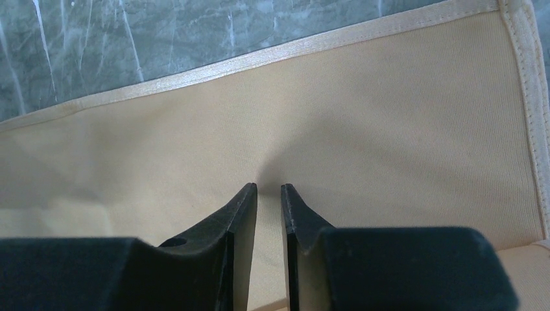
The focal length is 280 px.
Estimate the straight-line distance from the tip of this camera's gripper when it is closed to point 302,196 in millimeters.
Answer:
19

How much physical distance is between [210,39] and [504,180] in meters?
0.161

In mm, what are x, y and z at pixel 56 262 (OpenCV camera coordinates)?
(-25, 12, 32)

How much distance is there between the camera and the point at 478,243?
3.3cm

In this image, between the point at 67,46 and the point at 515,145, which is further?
the point at 67,46

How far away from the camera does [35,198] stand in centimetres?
21.3

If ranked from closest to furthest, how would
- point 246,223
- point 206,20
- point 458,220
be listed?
point 246,223
point 458,220
point 206,20

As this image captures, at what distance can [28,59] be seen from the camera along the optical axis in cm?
19.6

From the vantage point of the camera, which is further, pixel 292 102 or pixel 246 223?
pixel 292 102

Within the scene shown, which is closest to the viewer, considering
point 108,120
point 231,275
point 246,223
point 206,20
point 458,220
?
point 231,275

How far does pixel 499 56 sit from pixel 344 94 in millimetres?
66

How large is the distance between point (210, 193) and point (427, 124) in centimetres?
12.3

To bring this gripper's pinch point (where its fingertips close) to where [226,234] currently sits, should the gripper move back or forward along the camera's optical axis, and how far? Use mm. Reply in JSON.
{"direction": "back", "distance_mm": 68}

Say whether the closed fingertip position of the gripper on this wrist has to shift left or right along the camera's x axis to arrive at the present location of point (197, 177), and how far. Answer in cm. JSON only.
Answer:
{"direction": "left", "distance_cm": 4.4}

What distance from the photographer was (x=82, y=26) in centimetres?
17.9

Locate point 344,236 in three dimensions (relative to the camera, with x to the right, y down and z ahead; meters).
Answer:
(0.008, 0.010, 0.033)

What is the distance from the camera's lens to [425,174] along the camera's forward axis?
5.24 inches

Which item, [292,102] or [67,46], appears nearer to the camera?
[292,102]

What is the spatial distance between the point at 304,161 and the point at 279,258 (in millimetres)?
59

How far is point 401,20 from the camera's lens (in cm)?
12.7

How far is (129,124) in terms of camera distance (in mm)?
179

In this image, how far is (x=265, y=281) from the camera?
0.543 feet

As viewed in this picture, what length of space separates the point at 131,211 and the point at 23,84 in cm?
12.4

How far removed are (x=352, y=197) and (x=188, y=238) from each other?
9.2 centimetres

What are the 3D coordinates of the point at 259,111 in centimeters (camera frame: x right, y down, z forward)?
(-1.1, -2.3, 15.3)

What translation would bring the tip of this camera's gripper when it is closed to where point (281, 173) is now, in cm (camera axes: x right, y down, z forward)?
(0.7, -0.8, 0.5)

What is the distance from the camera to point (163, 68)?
0.166m
